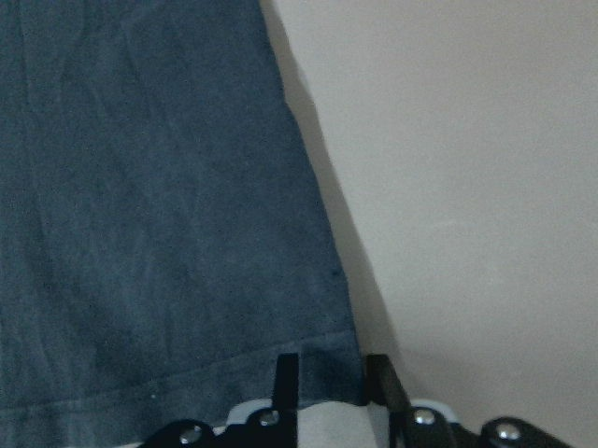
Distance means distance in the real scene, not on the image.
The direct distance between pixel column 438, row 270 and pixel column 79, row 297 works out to 0.162 m.
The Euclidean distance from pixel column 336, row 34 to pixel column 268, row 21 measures 0.034 m.
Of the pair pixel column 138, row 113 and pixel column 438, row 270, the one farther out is pixel column 138, row 113.
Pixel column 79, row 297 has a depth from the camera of 0.204 m.
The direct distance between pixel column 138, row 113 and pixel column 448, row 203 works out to 0.148 m.
